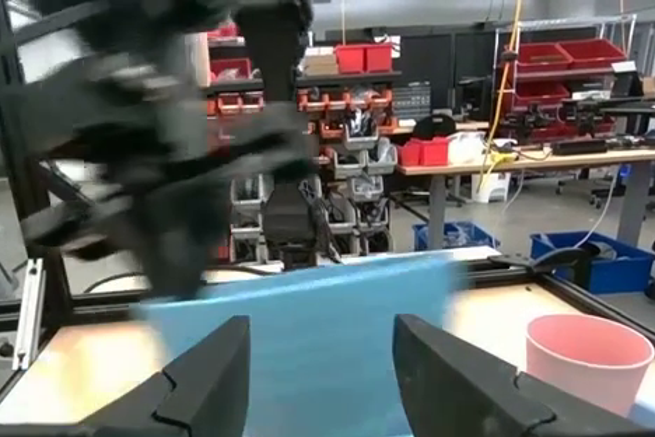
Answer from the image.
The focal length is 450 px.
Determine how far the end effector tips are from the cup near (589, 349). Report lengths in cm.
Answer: 33.2
